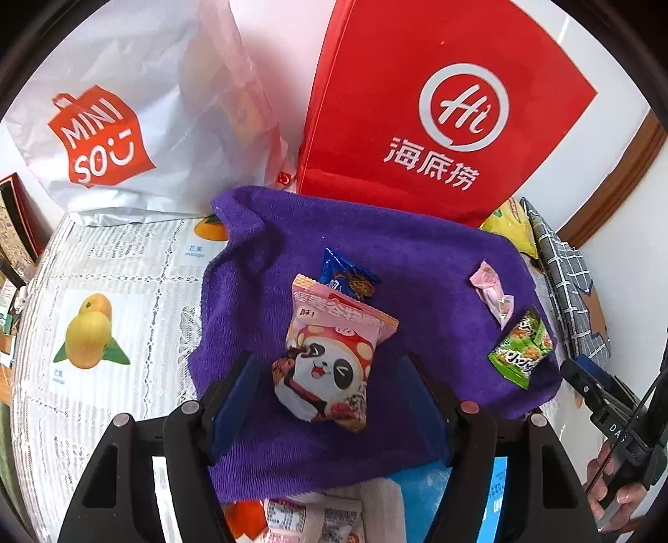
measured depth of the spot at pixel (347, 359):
12.9 centimeters
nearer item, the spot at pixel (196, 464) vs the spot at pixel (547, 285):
The spot at pixel (196, 464)
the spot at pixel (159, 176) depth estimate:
14.6 centimeters
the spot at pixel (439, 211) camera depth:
24.9 centimeters
